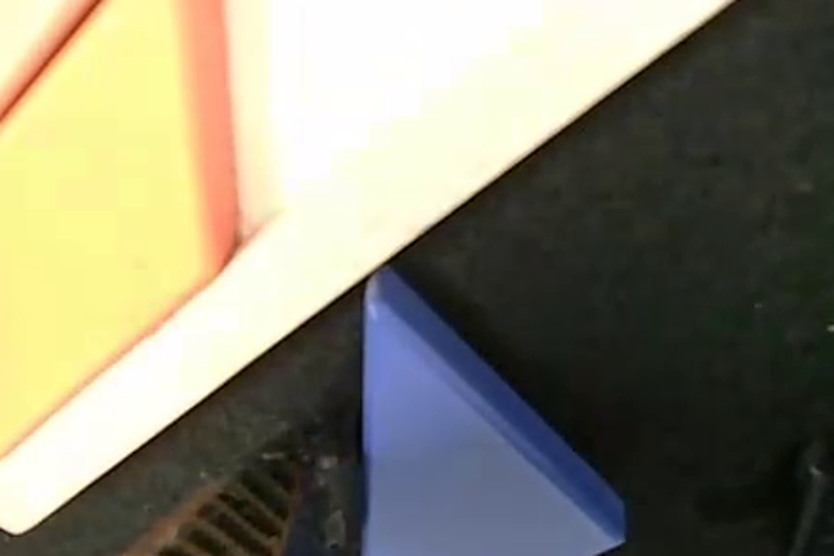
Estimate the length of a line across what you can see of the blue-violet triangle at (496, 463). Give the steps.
True span ≈ 2.9 cm
Edge pixels: (362, 462), (588, 465)
Span in pixels = √((588 − 362)² + (465 − 462)²) = 226 px
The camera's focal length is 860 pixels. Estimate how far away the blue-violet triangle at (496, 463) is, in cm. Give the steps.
Depth = focal length × true span / span in pixels = 860 × 2.9 / 226 = 11.0 cm
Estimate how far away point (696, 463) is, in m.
0.11
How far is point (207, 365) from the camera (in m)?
0.11
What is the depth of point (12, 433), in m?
0.12
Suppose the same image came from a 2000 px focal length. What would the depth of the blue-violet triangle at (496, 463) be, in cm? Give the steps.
Depth = focal length × true span / span in pixels = 2000 × 2.9 / 226 = 25.7 cm
